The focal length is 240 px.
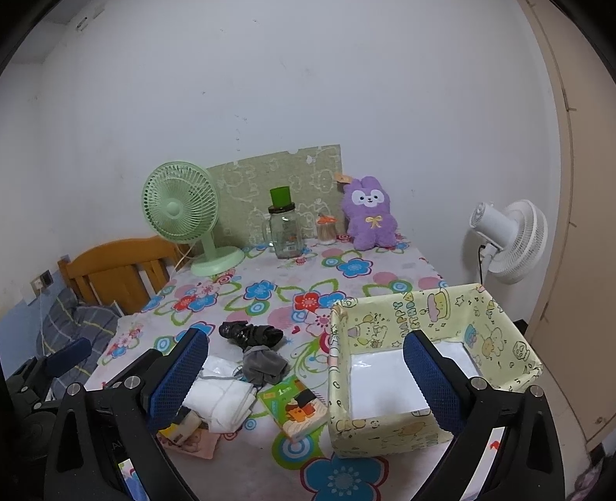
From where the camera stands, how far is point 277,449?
0.189m

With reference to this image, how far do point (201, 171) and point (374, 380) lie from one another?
0.537m

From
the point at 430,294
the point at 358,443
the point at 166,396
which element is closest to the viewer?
the point at 166,396

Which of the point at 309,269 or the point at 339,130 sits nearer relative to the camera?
the point at 309,269

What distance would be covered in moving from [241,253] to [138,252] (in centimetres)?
45.8

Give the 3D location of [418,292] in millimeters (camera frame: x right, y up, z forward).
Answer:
(130, -48, 257)

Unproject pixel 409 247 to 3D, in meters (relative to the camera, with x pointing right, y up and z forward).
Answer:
(0.270, 0.011, 0.600)

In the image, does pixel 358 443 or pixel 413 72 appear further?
pixel 413 72

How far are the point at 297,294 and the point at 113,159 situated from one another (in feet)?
2.847

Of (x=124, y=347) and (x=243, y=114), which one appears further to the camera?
(x=243, y=114)

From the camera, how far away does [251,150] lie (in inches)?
26.37

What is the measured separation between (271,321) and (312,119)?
56.5 cm

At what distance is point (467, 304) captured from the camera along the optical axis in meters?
0.253

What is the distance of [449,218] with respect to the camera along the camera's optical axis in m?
0.732

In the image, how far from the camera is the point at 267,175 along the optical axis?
70.2 cm

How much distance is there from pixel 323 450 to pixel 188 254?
774 millimetres

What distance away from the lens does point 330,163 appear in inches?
26.97

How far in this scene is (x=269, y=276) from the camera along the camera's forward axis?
561mm

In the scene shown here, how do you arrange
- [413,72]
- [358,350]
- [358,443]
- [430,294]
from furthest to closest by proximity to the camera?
[413,72] > [358,350] > [430,294] > [358,443]

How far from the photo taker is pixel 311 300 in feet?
1.469

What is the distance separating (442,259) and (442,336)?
2.015ft

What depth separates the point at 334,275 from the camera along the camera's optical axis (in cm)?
52.5

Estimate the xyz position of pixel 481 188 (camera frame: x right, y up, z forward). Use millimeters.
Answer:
(624, 233, 682)
